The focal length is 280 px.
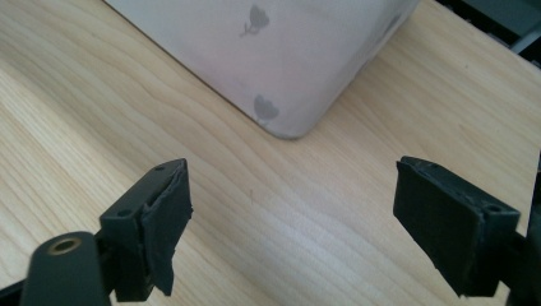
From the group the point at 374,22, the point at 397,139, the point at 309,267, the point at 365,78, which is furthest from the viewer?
the point at 365,78

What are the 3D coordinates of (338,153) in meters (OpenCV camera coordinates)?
(0.052, 0.001, 0.209)

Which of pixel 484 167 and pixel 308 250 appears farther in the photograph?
pixel 484 167

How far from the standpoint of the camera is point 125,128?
7.02 inches

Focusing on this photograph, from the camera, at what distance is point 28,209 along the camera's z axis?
145 mm

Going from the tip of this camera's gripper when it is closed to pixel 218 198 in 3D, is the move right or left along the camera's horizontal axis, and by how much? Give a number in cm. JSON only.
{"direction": "left", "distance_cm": 4.1}

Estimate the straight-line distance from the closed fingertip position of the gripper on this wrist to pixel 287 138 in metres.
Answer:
0.088

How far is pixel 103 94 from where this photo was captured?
7.27 inches

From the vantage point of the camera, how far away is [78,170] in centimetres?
16.0

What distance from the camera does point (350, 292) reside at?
0.165 metres

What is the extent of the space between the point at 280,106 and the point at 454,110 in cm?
19.2

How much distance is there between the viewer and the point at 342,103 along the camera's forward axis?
0.763 ft

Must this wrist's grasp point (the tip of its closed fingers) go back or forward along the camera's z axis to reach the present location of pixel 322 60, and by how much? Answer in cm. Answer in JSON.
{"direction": "forward", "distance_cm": 2.3}

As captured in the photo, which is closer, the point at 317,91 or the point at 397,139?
the point at 317,91

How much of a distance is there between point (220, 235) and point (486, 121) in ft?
0.887

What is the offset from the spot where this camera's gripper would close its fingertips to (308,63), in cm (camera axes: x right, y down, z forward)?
(1.0, -5.2, 2.7)

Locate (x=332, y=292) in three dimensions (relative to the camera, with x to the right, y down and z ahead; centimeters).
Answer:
(3.7, 8.3, 16.3)

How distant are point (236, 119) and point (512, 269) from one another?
0.167 meters

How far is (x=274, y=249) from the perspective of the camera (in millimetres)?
166

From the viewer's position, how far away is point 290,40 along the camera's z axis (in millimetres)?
136

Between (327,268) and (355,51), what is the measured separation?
0.124 metres

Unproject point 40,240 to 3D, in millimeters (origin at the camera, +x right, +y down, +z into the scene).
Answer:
(-117, 45, 140)

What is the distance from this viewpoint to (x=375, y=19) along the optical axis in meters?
0.114

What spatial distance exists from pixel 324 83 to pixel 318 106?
0.021 meters

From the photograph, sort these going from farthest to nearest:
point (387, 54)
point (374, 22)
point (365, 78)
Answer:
1. point (387, 54)
2. point (365, 78)
3. point (374, 22)

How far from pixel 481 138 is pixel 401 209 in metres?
0.221

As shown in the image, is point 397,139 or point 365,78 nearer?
point 397,139
